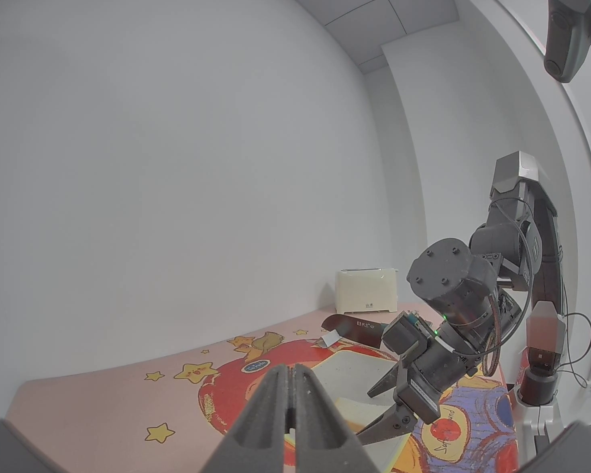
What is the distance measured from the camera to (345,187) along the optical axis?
43.62 inches

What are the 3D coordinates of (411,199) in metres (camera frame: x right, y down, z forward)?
(0.886, -0.298, 1.489)

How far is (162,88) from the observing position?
1.442 ft

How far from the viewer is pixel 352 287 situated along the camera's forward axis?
730 millimetres

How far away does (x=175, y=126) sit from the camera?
47.0 cm

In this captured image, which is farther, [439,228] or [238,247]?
[439,228]

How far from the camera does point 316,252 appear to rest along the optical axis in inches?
33.23

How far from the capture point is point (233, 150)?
60.4 cm

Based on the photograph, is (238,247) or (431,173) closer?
(238,247)

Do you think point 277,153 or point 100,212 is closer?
point 100,212

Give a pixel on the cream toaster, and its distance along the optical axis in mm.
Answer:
[365,291], 722 mm

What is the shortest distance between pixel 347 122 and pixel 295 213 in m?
0.90

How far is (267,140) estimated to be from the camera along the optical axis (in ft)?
2.36

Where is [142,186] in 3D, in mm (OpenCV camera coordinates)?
(-340, -122, 399)

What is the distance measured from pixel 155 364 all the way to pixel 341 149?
4.066 feet

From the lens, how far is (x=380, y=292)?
0.72 m

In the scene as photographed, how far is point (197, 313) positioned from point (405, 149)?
1.80m

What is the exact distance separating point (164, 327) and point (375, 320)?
614 millimetres
